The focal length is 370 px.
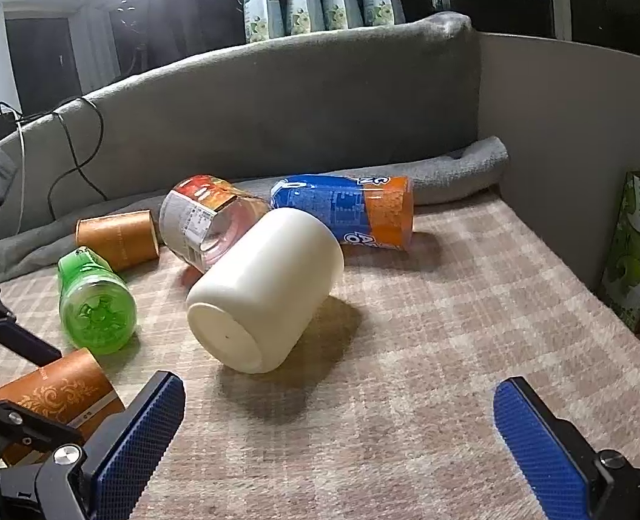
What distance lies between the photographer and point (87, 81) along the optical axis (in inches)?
37.30

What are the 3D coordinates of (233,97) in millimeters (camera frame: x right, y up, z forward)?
(-98, 183, 386)

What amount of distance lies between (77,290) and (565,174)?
1.930ft

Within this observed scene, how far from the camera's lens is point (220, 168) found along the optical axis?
43.1 cm

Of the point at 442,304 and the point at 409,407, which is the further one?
the point at 442,304

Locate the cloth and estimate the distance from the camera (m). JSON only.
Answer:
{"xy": [394, 373], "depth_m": 0.214}

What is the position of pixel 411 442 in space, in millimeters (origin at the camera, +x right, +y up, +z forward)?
(46, -94, 171)

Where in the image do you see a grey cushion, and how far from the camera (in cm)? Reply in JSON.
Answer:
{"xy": [272, 94], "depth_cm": 38.7}

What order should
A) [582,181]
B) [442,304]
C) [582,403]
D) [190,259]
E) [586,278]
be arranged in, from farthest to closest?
[586,278], [582,181], [190,259], [442,304], [582,403]

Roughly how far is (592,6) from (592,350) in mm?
1497

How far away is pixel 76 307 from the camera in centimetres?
23.6

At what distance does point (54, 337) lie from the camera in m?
0.298

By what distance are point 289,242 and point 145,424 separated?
16.4 centimetres

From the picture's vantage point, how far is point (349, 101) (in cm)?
39.5

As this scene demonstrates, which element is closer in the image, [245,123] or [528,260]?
[528,260]

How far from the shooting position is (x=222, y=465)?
175 mm

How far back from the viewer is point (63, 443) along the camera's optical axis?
141mm

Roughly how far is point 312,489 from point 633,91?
627 mm

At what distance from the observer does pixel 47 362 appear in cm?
19.4
